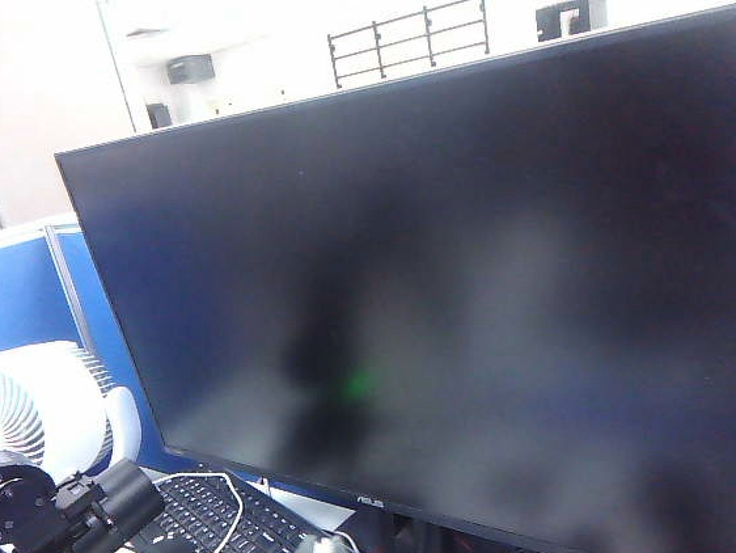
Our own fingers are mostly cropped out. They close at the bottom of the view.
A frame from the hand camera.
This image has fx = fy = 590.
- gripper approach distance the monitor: 10.0 inches
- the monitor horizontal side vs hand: right
